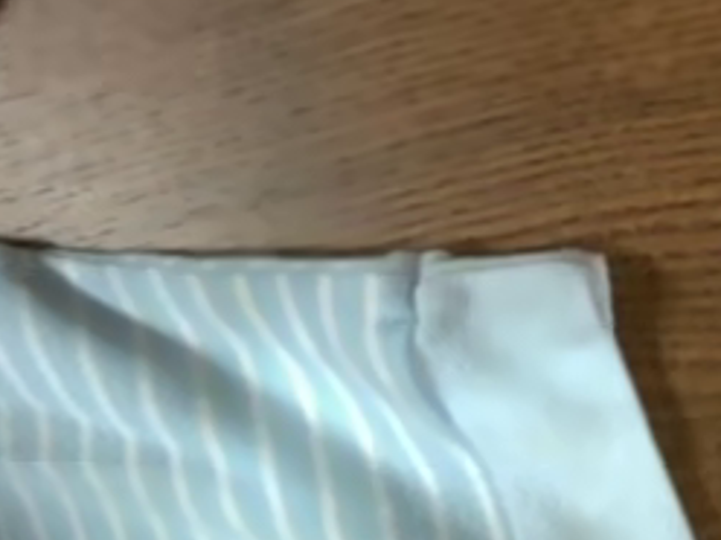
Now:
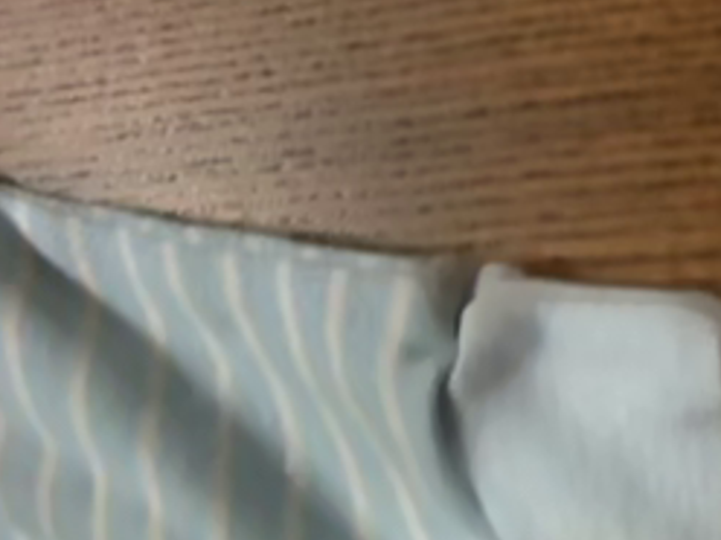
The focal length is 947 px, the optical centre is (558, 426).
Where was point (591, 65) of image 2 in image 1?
[470, 101]
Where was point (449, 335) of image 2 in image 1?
[409, 308]
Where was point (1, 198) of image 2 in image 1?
[52, 260]
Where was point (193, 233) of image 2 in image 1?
[208, 264]
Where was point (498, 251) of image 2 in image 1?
[428, 240]
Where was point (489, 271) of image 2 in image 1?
[427, 258]
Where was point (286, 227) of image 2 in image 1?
[272, 246]
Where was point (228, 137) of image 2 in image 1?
[216, 189]
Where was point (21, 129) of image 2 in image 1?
[53, 204]
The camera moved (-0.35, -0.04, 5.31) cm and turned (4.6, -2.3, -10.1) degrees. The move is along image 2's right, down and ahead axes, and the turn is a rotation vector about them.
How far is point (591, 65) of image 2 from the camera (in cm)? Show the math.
Match in image 1: (470, 101)
Lens distortion: small
Without the rotation = (470, 101) rotated by (-4.6, 2.3, 10.1) degrees = (560, 177)
Parallax in y = 177 − 65 = 112 px
Pixels from centre = 177 − 426 = -249 px
Depth = (focal length × move down − pixels from centre × move ahead) ÷ parallax = (947 × (-0.04) − (-249) × 5.31) ÷ 112 = (-37.88 − (-1322.19)) ÷ 112 = 1284.31 ÷ 112 = 11.5 cm
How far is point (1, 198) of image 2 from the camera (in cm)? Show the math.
Match in image 1: (52, 260)
Lens distortion: small
Without the rotation = (52, 260) rotated by (-4.6, 2.3, 10.1) degrees = (135, 260)
Parallax in x = 135 − 1 = 134 px
Pixels from centre = 135 − 558 = -423 px
Depth = (focal length × move right − pixels from centre × move ahead) ÷ parallax = (947 × (-0.35) − (-423) × 5.31) ÷ 134 = (-331.45 − (-2246.13)) ÷ 134 = 1914.68 ÷ 134 = 14.3 cm
